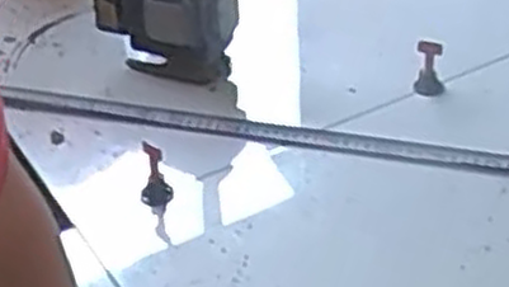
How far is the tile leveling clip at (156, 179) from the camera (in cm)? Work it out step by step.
Opposite edges: (155, 146), (155, 208)
True size ≈ 5.6 cm
Size in the image = 208 − 146 = 62 px
Focal length ≈ 930 px
Depth = focal length × true size ÷ size in the image = 930 × 5.6 ÷ 62 = 84.0 cm
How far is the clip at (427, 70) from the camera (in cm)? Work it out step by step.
Opposite edges: (428, 40), (428, 97)
True size ≈ 6.0 cm
Size in the image = 97 − 40 = 57 px
Depth = focal length × true size ÷ size in the image = 930 × 6.0 ÷ 57 = 97.9 cm
